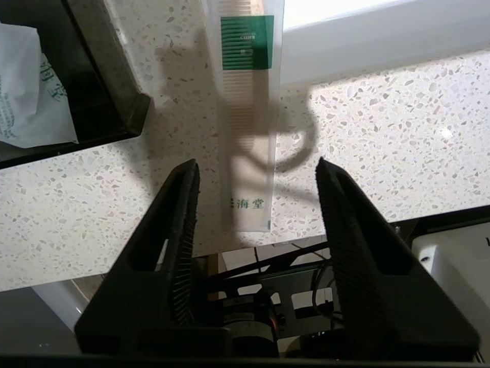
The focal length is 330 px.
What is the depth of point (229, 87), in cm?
19.9
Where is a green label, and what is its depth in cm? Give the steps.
Location: (248, 31)
Opposite edges: (221, 43), (272, 42)
Size in the image = sqrt((272 - 221)**2 + (43 - 42)**2) = 51 px
Real size ~ 2.9 cm
Depth = focal length * real size / size in the image = 330 * 2.9 / 51 = 18.8 cm
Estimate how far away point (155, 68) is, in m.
0.193
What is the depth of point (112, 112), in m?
0.165
